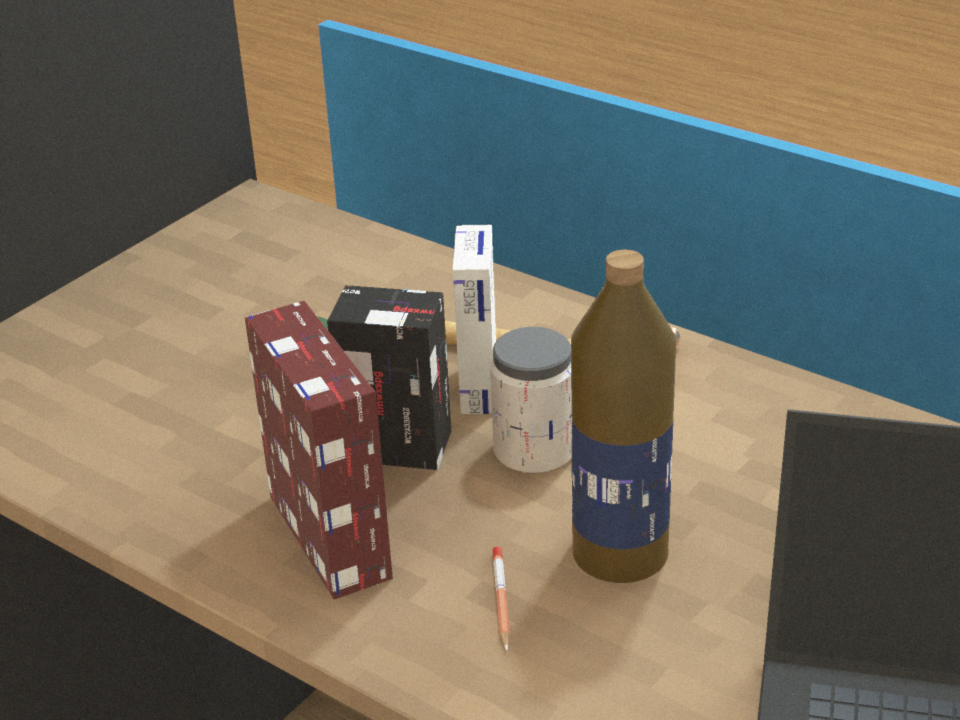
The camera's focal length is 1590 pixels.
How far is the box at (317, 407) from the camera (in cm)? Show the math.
Physical size ≈ 26.6 cm
Edges: (302, 301), (344, 595)
Size in pixels = sqrt((344 - 302)^2 + (595 - 301)^2) = 297 px
Distance = focal length * physical size / size in pixels = 1590 * 26.6 / 297 = 142.4 cm
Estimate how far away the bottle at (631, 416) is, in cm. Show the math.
Physical size ≈ 8.6 cm
Edges: (571, 416), (673, 416)
Size in pixels = 673 - 571 = 102 px
Distance = focal length * physical size / size in pixels = 1590 * 8.6 / 102 = 134.1 cm
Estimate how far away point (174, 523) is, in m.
1.514
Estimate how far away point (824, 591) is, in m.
1.304
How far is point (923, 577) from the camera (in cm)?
128.6
